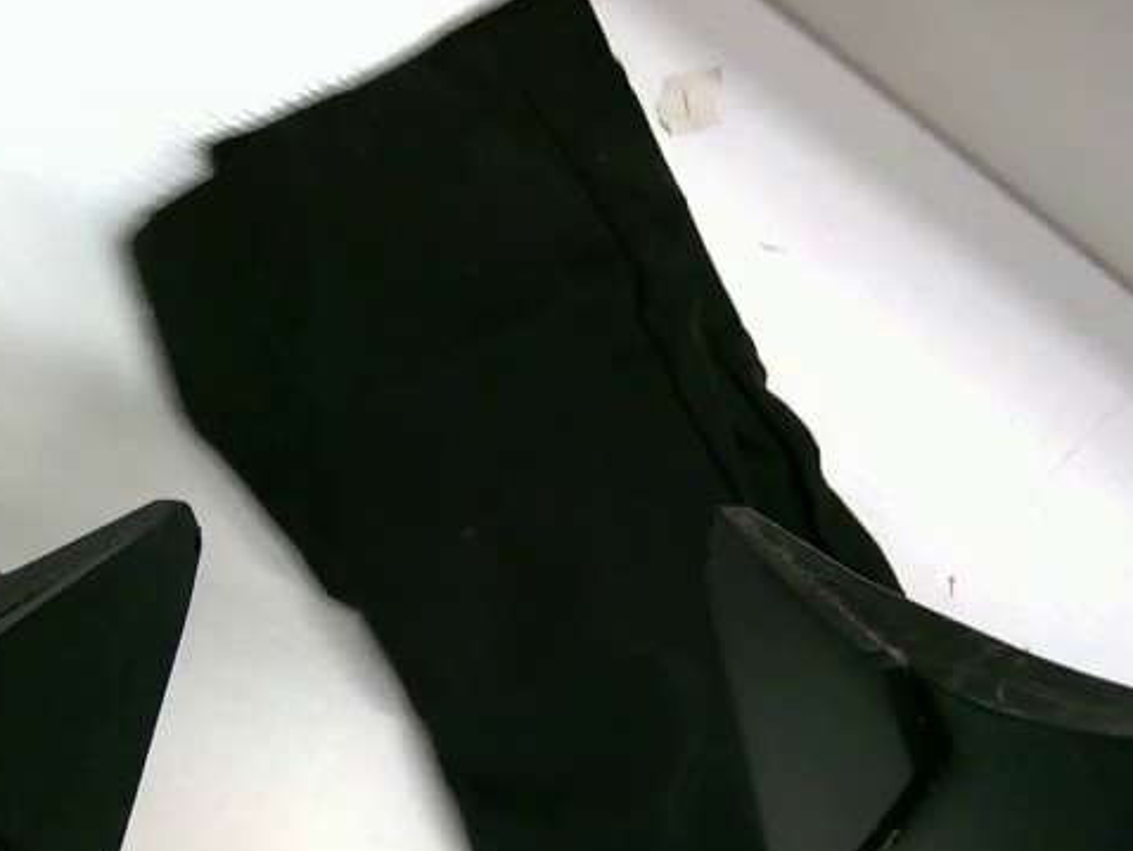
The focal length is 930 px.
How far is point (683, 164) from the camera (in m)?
0.366
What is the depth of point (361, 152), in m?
0.326
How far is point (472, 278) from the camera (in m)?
0.341
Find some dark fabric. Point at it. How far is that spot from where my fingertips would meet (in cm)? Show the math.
Where the fingertips would meet: at (446, 526), depth ≈ 14.9 cm
Dark fabric: at (446, 323), depth ≈ 34.1 cm
Forward = object depth - fingertip depth = 34.1 - 14.9 = 19.2 cm
Right of the fingertips ≈ -0.7 cm
Down from the fingertips ≈ -5.3 cm
Distance = sqrt(forward^2 + right^2 + down^2) = sqrt(19.2^2 + (-0.7)^2 + (-5.3)^2) = 19.9 cm
